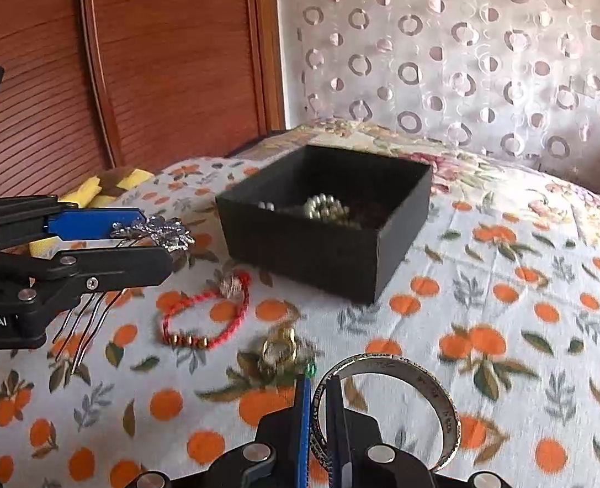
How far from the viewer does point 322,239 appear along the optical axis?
208mm

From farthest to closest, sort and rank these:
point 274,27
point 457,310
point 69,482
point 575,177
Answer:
point 274,27, point 575,177, point 457,310, point 69,482

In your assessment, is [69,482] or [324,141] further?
[324,141]

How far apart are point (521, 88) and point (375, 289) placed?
2005 millimetres

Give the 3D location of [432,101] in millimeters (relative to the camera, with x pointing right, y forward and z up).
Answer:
(785, 1855, 902)

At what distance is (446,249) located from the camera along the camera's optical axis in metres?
0.262

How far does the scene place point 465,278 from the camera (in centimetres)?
23.1

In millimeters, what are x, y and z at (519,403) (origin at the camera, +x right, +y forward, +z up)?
(121, 143, -83)

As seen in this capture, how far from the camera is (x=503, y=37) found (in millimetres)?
1400

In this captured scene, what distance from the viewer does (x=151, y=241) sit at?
0.179 metres

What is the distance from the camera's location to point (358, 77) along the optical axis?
2015mm

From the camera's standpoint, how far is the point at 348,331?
0.660 feet

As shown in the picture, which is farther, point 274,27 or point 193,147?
point 274,27

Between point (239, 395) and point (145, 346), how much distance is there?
0.082 meters

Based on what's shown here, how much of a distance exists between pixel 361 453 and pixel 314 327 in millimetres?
132

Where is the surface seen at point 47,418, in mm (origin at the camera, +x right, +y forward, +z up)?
(-172, 157, -105)

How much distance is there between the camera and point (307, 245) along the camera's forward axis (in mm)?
218

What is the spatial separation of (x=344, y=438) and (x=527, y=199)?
3.671ft

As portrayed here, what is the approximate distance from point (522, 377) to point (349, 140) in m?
1.263

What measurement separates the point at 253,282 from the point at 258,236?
0.113 ft

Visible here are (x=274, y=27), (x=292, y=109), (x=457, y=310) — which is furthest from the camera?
(x=292, y=109)

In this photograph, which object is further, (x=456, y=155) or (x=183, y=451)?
(x=456, y=155)

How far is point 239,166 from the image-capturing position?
17.93 inches
